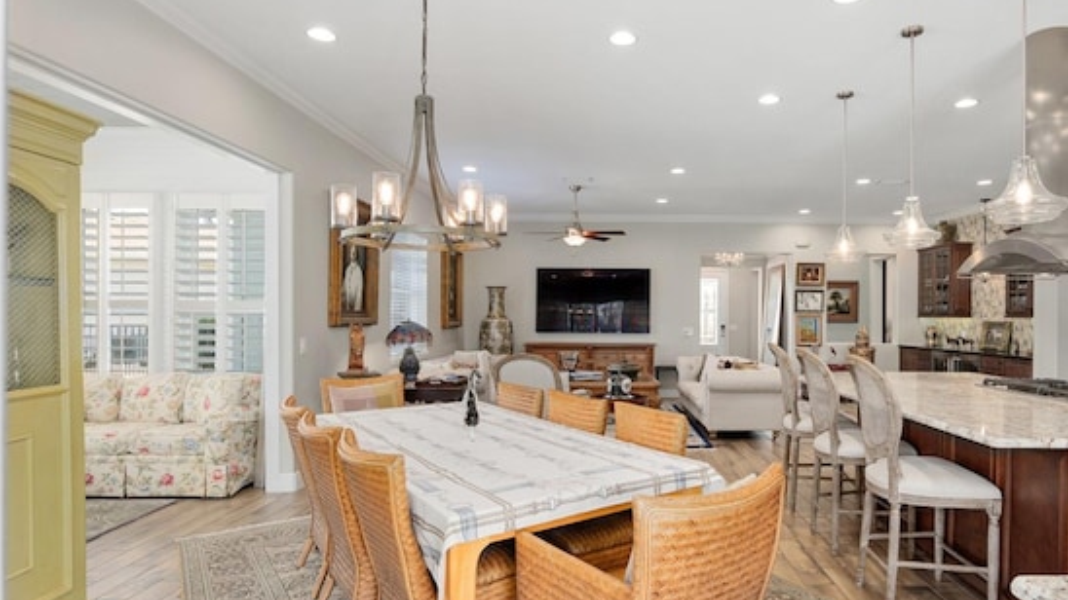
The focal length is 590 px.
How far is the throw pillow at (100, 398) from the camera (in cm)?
442.2
